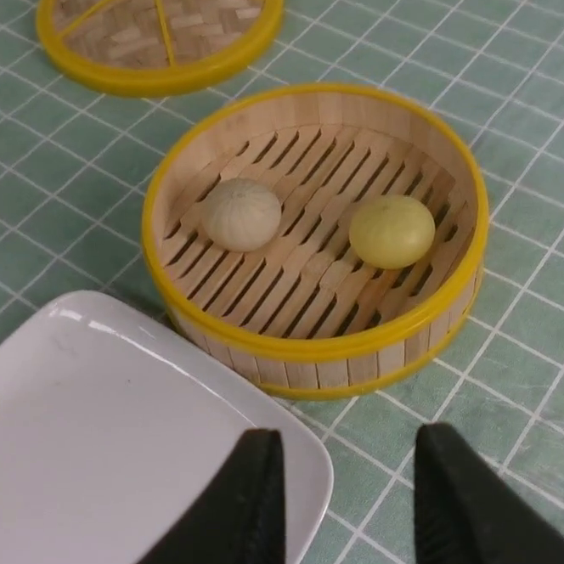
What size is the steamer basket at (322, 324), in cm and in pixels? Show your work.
Real span ≈ 21.4 cm
Opposite edges: (143, 241), (484, 241)
Span in pixels = 484 - 143 = 341 px
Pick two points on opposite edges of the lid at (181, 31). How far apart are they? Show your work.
Real span ≈ 21.3 cm
Opposite edges: (37, 31), (276, 31)
Span in pixels = 276 - 37 = 239 px
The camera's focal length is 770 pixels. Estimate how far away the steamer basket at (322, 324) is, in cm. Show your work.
Distance = focal length * real span / span in pixels = 770 * 21.4 / 341 = 48.3 cm
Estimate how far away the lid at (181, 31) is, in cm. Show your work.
Distance = focal length * real span / span in pixels = 770 * 21.3 / 239 = 68.6 cm
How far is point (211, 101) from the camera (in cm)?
65.4
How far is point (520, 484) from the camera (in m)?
0.450
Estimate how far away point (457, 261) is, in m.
0.485
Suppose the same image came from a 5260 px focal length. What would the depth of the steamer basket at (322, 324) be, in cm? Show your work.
Distance = focal length * real span / span in pixels = 5260 * 21.4 / 341 = 330.1 cm
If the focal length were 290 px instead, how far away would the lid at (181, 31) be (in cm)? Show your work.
Distance = focal length * real span / span in pixels = 290 * 21.3 / 239 = 25.8 cm
